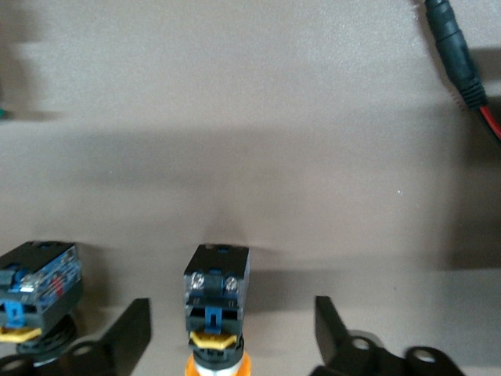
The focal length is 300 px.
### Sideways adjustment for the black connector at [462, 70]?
right 106 millimeters

